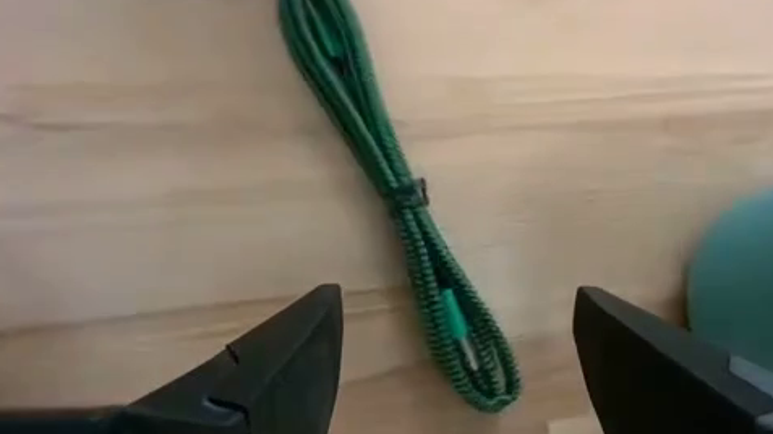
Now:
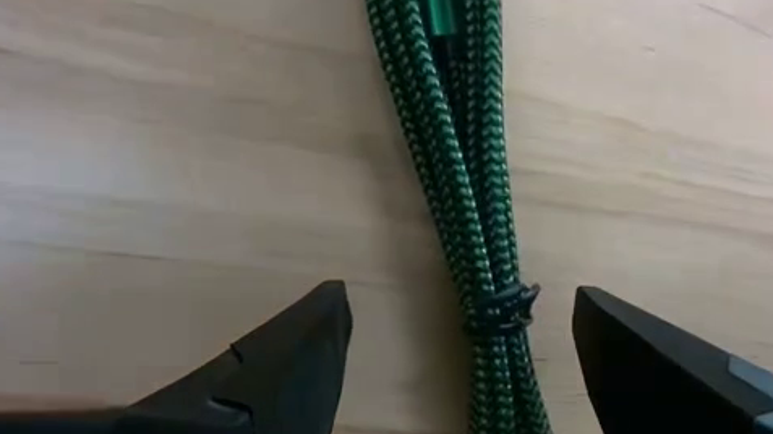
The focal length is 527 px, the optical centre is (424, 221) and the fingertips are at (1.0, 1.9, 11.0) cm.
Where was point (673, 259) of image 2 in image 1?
[519, 152]
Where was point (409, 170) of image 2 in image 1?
[336, 136]
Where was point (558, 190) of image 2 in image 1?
[432, 128]
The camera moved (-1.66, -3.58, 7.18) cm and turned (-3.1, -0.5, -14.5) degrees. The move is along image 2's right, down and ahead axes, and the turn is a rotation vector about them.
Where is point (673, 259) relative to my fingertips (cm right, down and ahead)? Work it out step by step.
Same point in image 1: (519, 152)
Lens distortion: small
With the camera's turn undone = (519, 152) rotated by (3.1, 0.5, 14.5) degrees = (542, 150)
Shift in x = 542 - 673 = -131 px
Pixels from centre = 542 - 424 = 118 px
Depth = (focal length × move right - pixels from centre × move ahead) / shift = (527 × (-1.66) - 118 × 7.18) / (-131) = (-874.82 - 847.24) / (-131) = -1722.06 / (-131) = 13.1 cm
Right of the camera = (x - centre x) × depth / focal length = (673 - 424) × 13.1 / 527 = 6.2 cm
Down from the camera = (y - centre y) × depth / focal length = (259 - 221) × 13.1 / 527 = 0.9 cm
From the fingertips = (right, down, depth) - fingertips = (6.2, 0.9, 13.1) - (1.0, 1.9, 11.0) = (5.2, -1.0, 2.1) cm
Between the fingers? no
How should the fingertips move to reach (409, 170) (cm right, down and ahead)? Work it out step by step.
Same point in image 1: (336, 136)
Lens distortion: small
With the camera's turn undone = (336, 136) rotated by (3.1, 0.5, 14.5) degrees = (368, 88)
Shift in y = 88 - 170 = -82 px
Pixels from centre = 88 - 221 = -133 px
Depth = (focal length × move down - pixels from centre × move ahead) / shift = (527 × (-3.58) - (-133) × 7.18) / (-82) = (-1886.66 - (-954.94)) / (-82) = -931.72 / (-82) = 11.4 cm
Right of the camera = (x - centre x) × depth / focal length = (409 - 424) × 11.4 / 527 = -0.3 cm
Down from the camera = (y - centre y) × depth / focal length = (170 - 221) × 11.4 / 527 = -1.1 cm
From the fingertips = (right, down, depth) - fingertips = (-0.3, -1.1, 11.4) - (1.0, 1.9, 11.0) = (-1.3, -3.0, 0.4) cm
Between the fingers? no
